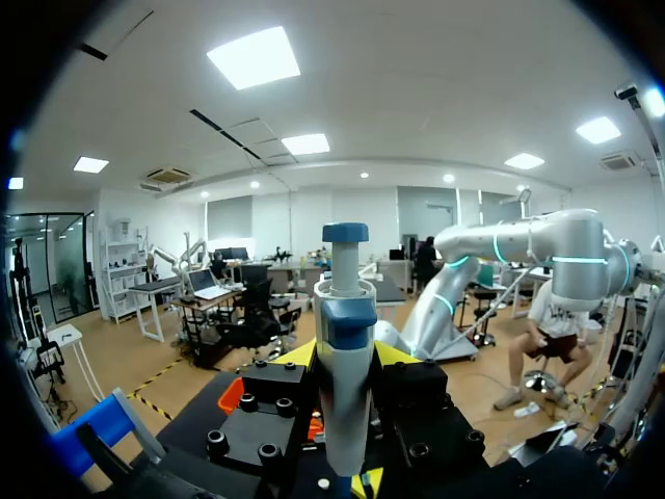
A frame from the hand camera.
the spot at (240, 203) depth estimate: 5267 millimeters
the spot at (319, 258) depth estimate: 4094 millimeters
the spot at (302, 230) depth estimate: 5193 millimeters
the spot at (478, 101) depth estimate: 1469 millimeters
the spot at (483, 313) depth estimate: 2235 millimeters
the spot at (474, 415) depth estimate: 1119 millimeters
